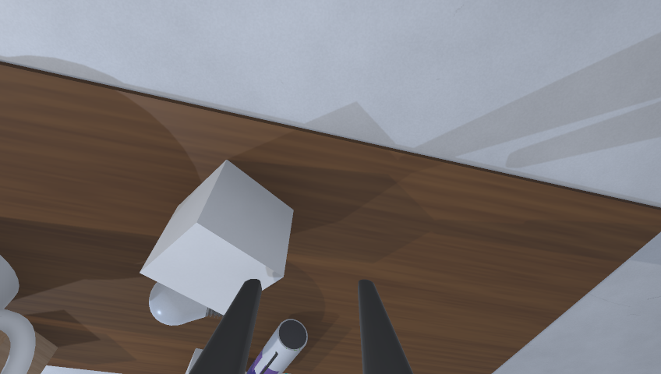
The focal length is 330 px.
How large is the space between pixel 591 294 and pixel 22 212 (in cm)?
32.3

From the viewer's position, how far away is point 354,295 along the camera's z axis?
0.205 meters

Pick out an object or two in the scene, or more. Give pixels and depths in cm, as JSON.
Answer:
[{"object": "bulb", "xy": [175, 306], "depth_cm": 17.1}, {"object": "block", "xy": [222, 240], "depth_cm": 11.9}, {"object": "battery", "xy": [281, 348], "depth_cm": 20.7}]

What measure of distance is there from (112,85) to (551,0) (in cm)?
16.0

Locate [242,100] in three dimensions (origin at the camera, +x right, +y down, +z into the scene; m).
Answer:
(-0.035, -0.034, 0.132)

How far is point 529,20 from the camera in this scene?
11.3cm

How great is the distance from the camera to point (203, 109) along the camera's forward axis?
0.131m

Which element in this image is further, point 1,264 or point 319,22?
point 1,264

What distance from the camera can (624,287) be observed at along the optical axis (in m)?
0.202

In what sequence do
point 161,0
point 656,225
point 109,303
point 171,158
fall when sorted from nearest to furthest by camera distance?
point 161,0 < point 171,158 < point 656,225 < point 109,303

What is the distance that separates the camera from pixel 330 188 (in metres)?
0.155

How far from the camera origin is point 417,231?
17.1cm

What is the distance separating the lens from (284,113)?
135 mm

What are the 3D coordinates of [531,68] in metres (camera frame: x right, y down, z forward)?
(0.074, -0.044, 0.123)

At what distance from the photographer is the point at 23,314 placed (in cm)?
22.2

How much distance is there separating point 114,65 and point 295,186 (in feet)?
0.276

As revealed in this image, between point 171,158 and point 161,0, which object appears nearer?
point 161,0

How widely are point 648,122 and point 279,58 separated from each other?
151 mm
